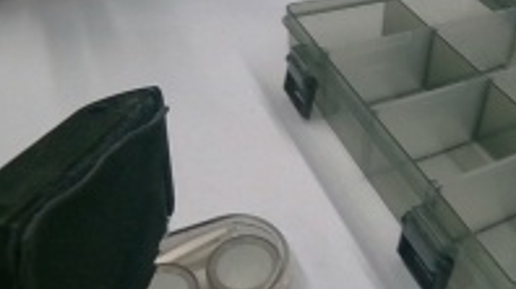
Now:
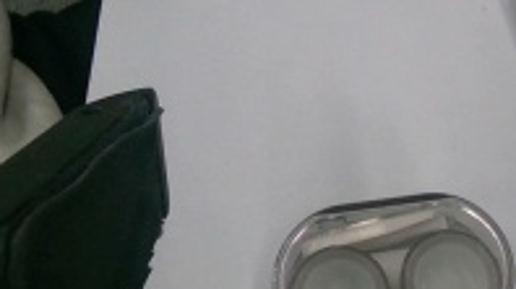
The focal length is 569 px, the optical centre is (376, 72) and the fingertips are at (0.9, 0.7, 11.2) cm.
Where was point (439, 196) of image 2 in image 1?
[230, 216]
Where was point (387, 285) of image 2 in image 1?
[196, 282]
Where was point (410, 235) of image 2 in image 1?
[211, 246]
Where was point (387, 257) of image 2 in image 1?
[196, 264]
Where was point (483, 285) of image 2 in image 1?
[267, 265]
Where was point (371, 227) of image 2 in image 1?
[181, 246]
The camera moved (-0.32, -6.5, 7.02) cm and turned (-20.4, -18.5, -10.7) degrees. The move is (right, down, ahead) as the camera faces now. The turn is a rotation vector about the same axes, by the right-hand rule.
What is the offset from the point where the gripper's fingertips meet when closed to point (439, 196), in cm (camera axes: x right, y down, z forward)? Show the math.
In image 1: (230, 216)
Lens distortion: small
Without the rotation = (230, 216) rotated by (20.4, 18.5, 10.7) degrees = (415, -3)
Disparity in y = -3 - 196 = -199 px
Pixels from centre = -3 - 72 = -75 px
Depth = (focal length * move down - pixels from centre * move ahead) / disparity = (569 * (-6.5) - (-75) * 7.02) / (-199) = (-3698.5 - (-526.5)) / (-199) = -3172 / (-199) = 15.9 cm
Right of the camera = (x - centre x) * depth / focal length = (439 - 376) * 15.9 / 569 = 1.8 cm
Down from the camera = (y - centre y) * depth / focal length = (196 - 72) * 15.9 / 569 = 3.5 cm
From the fingertips = (right, down, depth) - fingertips = (1.8, 3.5, 15.9) - (0.9, 0.7, 11.2) = (0.9, 2.8, 4.7) cm
Is that point where the fingertips would close? no
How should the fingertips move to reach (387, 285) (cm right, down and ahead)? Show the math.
In image 1: (196, 282)
Lens distortion: small
Without the rotation = (196, 282) rotated by (20.4, 18.5, 10.7) degrees = (377, 49)
Disparity in y = 49 - 285 = -236 px
Pixels from centre = 49 - 72 = -23 px
Depth = (focal length * move down - pixels from centre * move ahead) / disparity = (569 * (-6.5) - (-23) * 7.02) / (-236) = (-3698.5 - (-161.46)) / (-236) = -3537.04 / (-236) = 15.0 cm
Right of the camera = (x - centre x) * depth / focal length = (387 - 376) * 15.0 / 569 = 0.3 cm
Down from the camera = (y - centre y) * depth / focal length = (285 - 72) * 15.0 / 569 = 5.6 cm
From the fingertips = (right, down, depth) - fingertips = (0.3, 5.6, 15.0) - (0.9, 0.7, 11.2) = (-0.6, 4.9, 3.8) cm
Is that point where the fingertips would close? no
